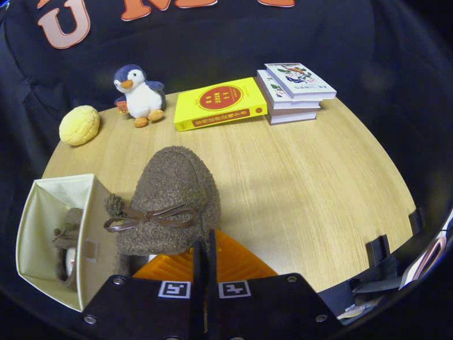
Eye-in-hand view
[request] Which is closer to the camera if you compare the yellow round plush near column 79, row 125 and the wooden table near column 313, row 188?
A: the wooden table B: the yellow round plush
[reply] A
[request] I need the length of the yellow book near column 219, row 103.
A: 18.2 centimetres B: 36.9 centimetres C: 52.5 centimetres D: 25.9 centimetres
[reply] D
[request] So how far away from us is the penguin toy near column 140, row 94 in this picture?
A: 117.5 centimetres B: 79.4 centimetres C: 53.7 centimetres D: 36.3 centimetres
[reply] C
